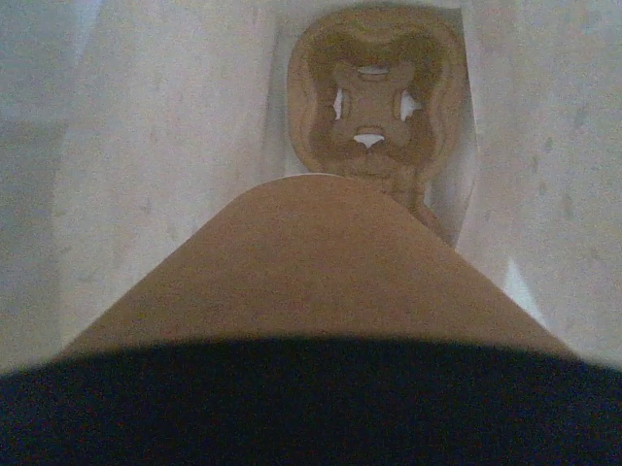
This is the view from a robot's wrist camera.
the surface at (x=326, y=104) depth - 0.280 metres.
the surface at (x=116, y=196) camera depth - 0.304 metres.
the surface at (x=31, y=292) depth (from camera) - 0.327 metres.
